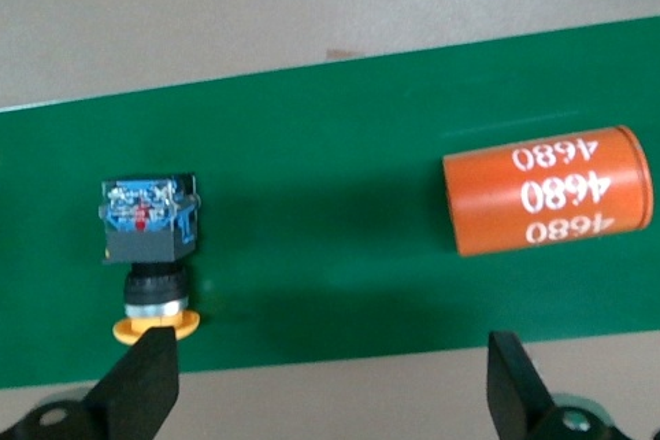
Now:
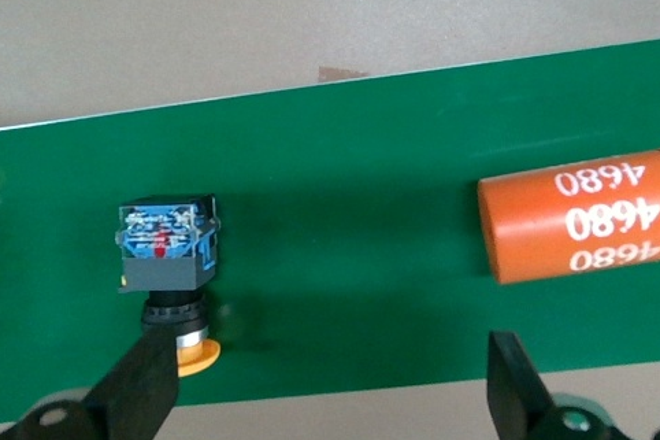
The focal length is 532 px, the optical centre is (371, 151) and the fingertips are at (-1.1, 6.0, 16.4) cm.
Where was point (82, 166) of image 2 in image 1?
[74, 145]
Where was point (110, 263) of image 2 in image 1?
[96, 238]
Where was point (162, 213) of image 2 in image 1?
[142, 188]
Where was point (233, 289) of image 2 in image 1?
[213, 264]
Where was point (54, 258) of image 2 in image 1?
[44, 233]
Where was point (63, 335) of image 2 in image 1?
[53, 306]
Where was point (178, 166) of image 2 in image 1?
[166, 145]
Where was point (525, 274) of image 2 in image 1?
[483, 246]
